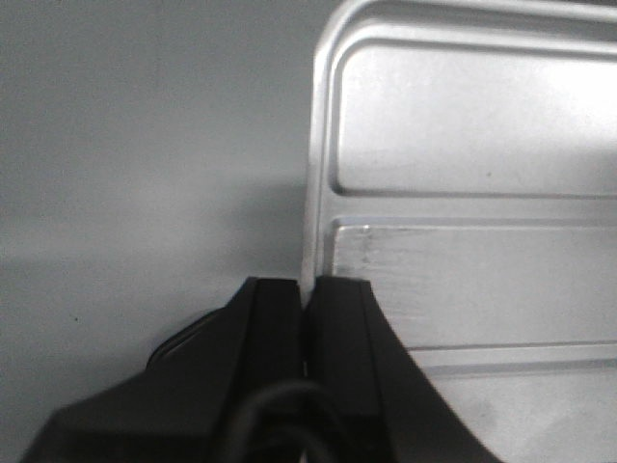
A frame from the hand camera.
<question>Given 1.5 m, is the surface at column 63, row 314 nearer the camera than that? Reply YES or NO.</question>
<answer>YES</answer>
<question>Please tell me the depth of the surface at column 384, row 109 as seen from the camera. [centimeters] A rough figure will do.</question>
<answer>15 cm</answer>
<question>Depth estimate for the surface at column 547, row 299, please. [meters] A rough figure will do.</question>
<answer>0.17 m</answer>
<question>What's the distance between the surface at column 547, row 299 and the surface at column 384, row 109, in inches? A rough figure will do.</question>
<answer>4 in</answer>
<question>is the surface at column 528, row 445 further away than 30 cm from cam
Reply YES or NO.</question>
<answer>NO</answer>
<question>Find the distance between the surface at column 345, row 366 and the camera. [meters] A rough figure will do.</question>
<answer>0.08 m</answer>
